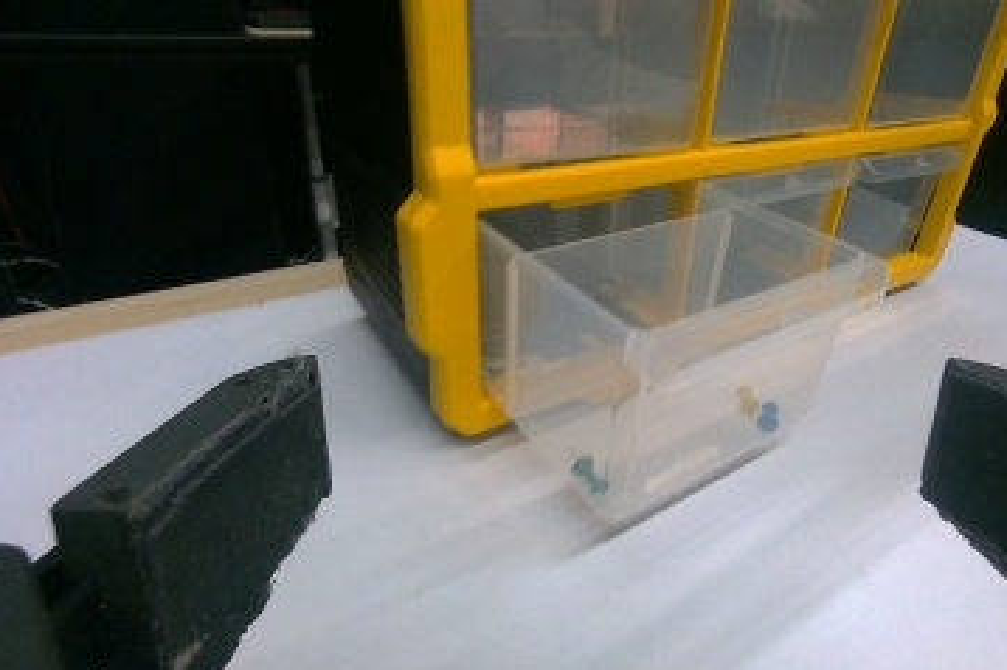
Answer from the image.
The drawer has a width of 5.4 in.
